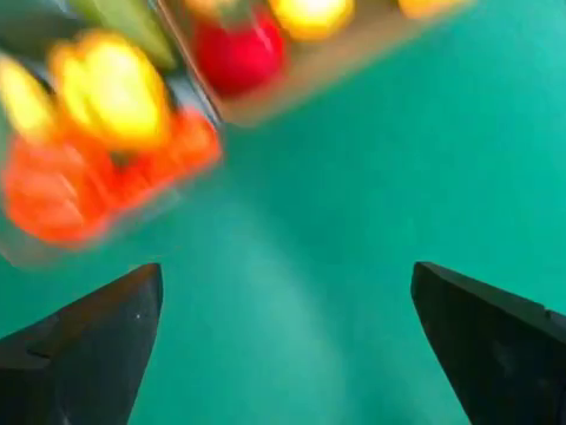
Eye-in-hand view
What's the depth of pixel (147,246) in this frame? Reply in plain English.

I'd say 34.1 cm.

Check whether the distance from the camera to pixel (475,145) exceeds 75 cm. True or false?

False

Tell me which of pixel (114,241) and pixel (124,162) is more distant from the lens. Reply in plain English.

Pixel (114,241) is the farther one.

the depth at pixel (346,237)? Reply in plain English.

About 34.5 cm.

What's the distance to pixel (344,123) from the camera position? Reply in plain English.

About 34.3 cm from the camera.

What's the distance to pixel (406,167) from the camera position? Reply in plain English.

It's about 34.5 cm away.

